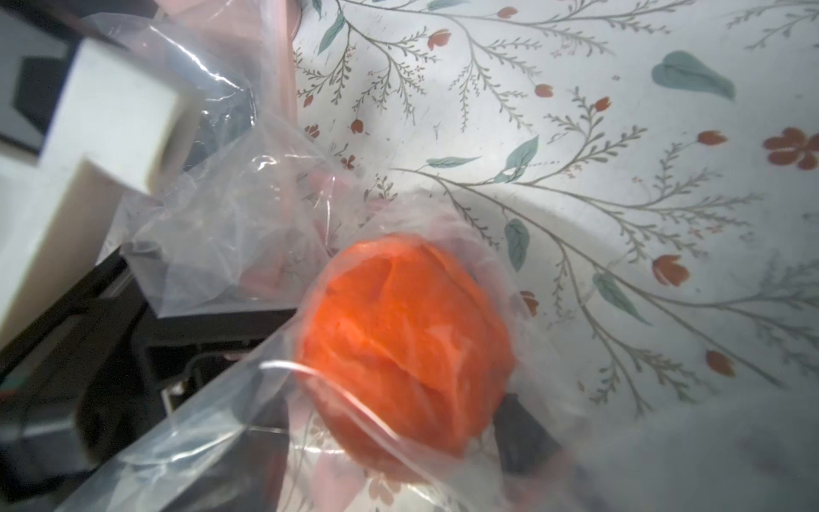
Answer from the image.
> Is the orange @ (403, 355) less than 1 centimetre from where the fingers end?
No
